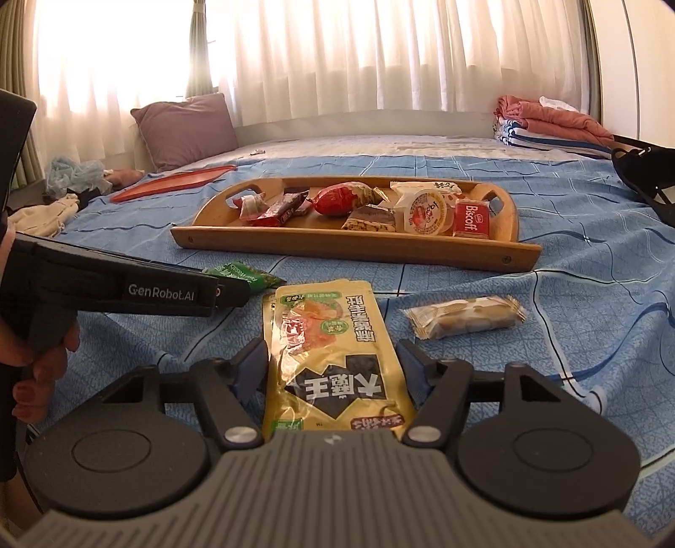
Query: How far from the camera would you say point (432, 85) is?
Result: It's about 140.1 cm away.
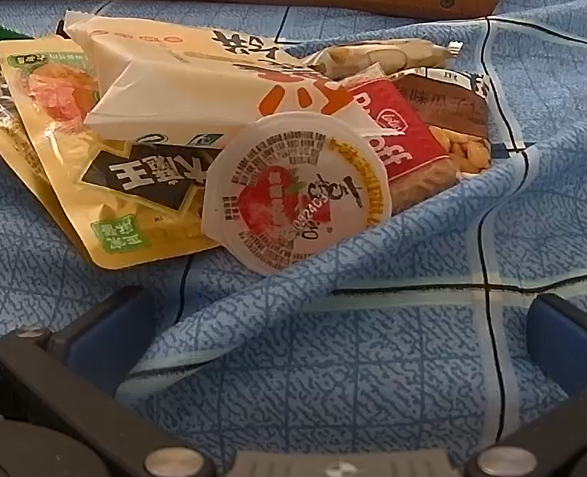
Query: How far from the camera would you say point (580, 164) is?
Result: It's about 16.8 cm away.
